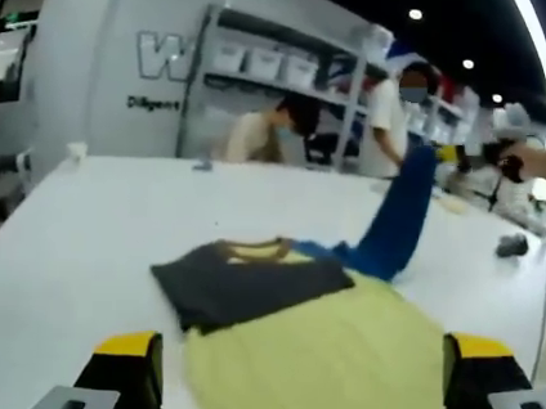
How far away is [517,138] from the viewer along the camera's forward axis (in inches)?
13.09

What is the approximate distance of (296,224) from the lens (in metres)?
0.649

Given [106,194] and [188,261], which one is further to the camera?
[106,194]

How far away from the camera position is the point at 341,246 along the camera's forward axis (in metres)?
0.542

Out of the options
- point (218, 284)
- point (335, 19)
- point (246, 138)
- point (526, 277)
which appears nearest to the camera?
point (218, 284)

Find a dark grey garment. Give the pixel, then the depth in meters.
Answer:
[246, 281], 0.387 meters

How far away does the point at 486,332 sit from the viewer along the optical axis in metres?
0.331

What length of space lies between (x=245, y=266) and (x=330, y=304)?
0.473 feet

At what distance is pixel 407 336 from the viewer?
32.0 cm

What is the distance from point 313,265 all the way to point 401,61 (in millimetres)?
4008

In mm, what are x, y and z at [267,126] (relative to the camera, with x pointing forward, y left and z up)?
(1484, 38, 432)

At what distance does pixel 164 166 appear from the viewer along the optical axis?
916mm

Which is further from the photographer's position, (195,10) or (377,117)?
(195,10)

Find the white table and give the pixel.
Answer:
(53, 268)

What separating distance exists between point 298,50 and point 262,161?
1928 millimetres

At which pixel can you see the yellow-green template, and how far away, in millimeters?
[322, 404], 212 millimeters

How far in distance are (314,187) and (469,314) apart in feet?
2.414

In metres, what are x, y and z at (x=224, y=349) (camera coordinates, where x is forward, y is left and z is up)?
(0.262, 0.055, -0.154)

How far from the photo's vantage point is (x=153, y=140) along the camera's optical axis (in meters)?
2.467

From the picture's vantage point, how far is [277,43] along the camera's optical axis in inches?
102.80
